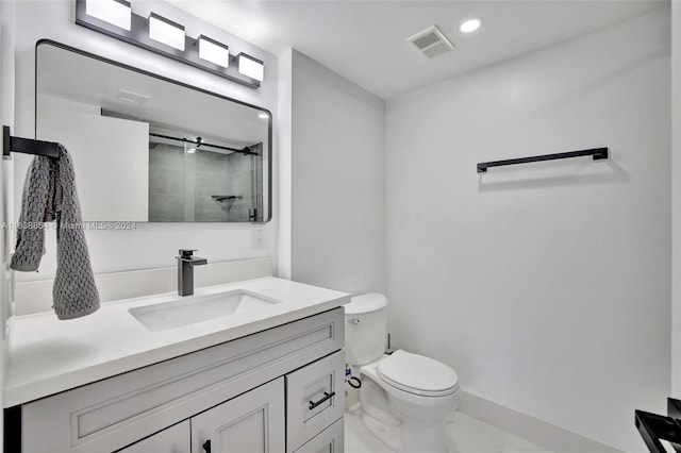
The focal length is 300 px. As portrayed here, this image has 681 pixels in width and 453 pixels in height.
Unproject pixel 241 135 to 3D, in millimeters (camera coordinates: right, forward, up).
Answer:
(-519, 1589, 475)

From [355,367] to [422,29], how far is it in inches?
74.4

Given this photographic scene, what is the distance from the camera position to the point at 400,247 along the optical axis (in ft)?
7.59

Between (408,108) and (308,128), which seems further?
(408,108)

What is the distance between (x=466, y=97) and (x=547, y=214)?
2.91 feet

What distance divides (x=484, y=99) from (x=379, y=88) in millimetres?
717

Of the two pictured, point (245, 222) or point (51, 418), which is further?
point (245, 222)

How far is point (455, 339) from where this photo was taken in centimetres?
203

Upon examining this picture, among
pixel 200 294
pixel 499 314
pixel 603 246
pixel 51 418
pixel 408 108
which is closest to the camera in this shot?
pixel 51 418

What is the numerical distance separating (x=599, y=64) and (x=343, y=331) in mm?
1849

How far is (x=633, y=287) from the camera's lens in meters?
1.47

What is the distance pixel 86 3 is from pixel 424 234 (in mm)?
2052

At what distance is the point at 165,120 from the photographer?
132 centimetres

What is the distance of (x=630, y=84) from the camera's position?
1.47 metres

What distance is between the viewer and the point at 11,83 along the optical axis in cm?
84

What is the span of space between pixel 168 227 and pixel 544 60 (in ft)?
7.06

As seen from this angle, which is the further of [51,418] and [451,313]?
[451,313]

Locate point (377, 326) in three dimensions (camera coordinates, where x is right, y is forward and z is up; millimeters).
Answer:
(225, 1868, -617)

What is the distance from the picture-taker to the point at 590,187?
1.58 m

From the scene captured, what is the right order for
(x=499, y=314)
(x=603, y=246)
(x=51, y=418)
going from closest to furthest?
(x=51, y=418)
(x=603, y=246)
(x=499, y=314)

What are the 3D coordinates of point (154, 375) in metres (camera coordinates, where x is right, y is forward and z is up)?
(-0.45, 0.74, -0.36)

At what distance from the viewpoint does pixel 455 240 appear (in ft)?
6.68

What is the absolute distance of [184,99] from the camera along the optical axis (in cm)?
139
